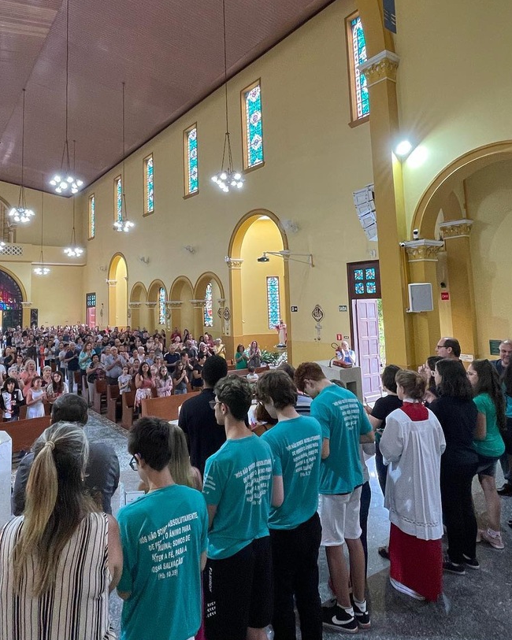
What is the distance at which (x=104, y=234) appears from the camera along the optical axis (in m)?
20.7

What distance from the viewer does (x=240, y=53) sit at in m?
11.4

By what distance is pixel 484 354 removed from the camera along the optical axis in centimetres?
883

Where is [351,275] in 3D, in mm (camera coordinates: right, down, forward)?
(1832, -901, 9765)

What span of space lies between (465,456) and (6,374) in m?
6.06

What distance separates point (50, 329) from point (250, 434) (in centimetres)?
1904

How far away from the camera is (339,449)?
2.82 metres

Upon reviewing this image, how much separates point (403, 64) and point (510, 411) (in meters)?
5.55

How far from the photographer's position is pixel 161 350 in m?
10.9

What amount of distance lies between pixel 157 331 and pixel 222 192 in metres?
6.04

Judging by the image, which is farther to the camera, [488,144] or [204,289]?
[204,289]

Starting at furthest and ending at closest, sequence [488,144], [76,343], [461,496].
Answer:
[76,343]
[488,144]
[461,496]

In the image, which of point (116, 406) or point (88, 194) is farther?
point (88, 194)

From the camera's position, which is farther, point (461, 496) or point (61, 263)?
point (61, 263)

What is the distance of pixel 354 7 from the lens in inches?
358

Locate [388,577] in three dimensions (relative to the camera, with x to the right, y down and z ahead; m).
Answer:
(0.84, 1.64, 3.52)

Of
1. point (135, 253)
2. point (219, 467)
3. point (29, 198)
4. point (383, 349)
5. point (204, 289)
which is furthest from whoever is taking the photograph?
point (29, 198)

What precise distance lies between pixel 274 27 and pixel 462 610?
35.7 ft

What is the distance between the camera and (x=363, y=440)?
9.95 feet

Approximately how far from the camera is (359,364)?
32.5 ft

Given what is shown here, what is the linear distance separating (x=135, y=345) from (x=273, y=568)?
927 centimetres

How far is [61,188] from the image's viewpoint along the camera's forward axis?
1144 centimetres

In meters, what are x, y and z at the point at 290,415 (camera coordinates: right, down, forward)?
(0.15, 0.44, 2.45)
